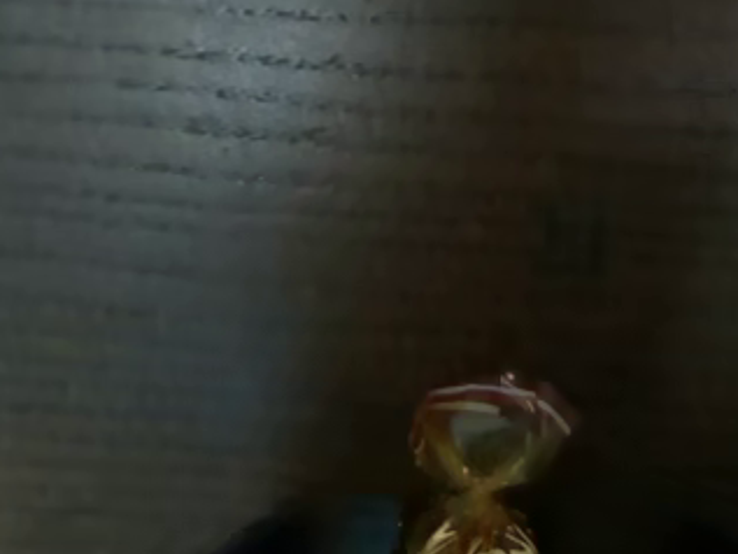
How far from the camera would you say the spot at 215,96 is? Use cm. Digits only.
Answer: 8.5
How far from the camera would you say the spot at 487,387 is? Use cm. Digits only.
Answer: 8.5
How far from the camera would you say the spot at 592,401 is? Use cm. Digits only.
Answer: 8.6
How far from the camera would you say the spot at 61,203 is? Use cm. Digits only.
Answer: 9.1
